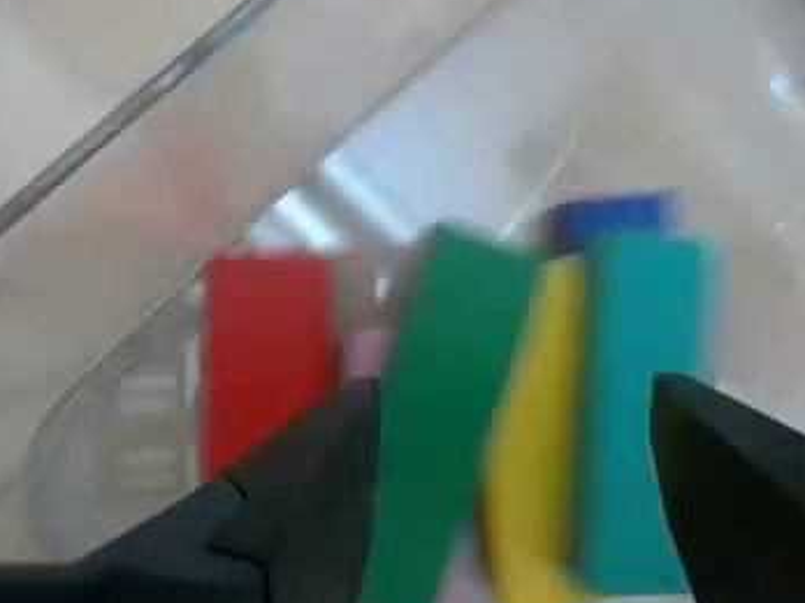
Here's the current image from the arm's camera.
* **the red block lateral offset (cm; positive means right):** -4.5
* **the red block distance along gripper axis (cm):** 3.5
